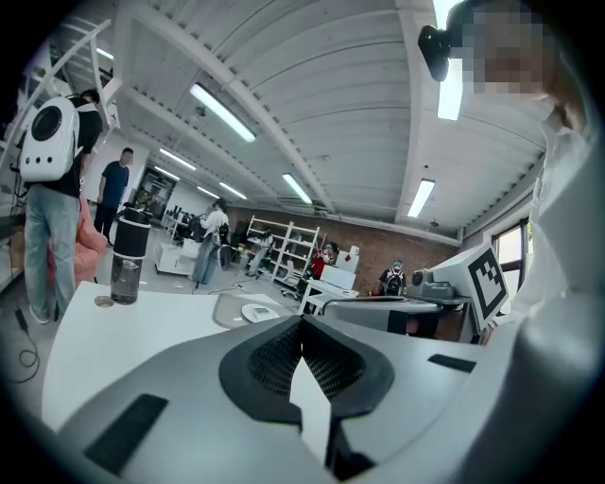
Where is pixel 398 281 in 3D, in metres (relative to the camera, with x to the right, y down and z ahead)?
(1.851, 0.706, 2.369)

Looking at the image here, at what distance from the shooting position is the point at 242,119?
75.35 inches

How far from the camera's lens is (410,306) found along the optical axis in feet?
0.330

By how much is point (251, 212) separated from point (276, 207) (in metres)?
1.403

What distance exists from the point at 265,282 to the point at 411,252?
4130 millimetres

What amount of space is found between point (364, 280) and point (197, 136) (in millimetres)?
5493

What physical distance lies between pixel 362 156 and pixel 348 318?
267.0cm

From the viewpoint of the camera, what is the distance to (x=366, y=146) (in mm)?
1828

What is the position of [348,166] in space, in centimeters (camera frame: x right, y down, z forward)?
(90.4, -147.2, 246.0)

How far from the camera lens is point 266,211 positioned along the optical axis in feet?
19.163

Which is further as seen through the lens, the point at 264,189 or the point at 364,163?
the point at 264,189

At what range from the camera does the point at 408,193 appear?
7.884 feet

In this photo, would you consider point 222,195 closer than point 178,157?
No

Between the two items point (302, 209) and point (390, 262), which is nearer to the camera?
point (390, 262)

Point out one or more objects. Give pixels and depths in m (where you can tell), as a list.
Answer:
- white ribbed ceiling (312,94)
- brick wall (379,248): 3.703 m

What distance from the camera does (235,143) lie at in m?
2.638

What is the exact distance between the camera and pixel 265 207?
19.059ft

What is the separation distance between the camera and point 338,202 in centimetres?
398.7
